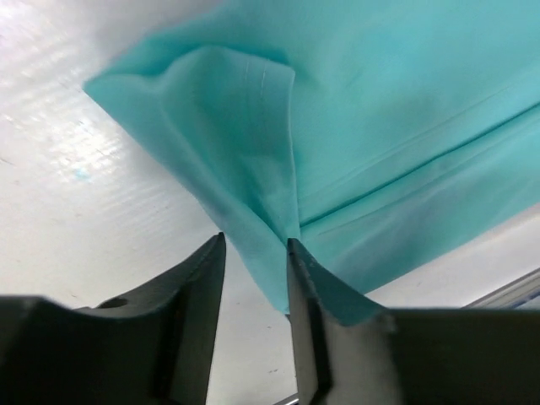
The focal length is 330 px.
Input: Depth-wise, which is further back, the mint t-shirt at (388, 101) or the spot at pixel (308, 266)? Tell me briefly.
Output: The mint t-shirt at (388, 101) is deeper.
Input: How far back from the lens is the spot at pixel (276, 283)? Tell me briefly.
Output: Looks like 0.209 m.
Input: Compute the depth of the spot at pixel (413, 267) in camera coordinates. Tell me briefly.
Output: It's roughly 0.280 m from the lens.
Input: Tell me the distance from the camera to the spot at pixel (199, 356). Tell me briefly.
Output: Roughly 0.099 m from the viewpoint.
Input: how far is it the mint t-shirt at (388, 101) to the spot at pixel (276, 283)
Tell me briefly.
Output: Around 0.124 m.
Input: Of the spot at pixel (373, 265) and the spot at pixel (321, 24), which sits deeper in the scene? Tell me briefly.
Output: The spot at pixel (373, 265) is more distant.
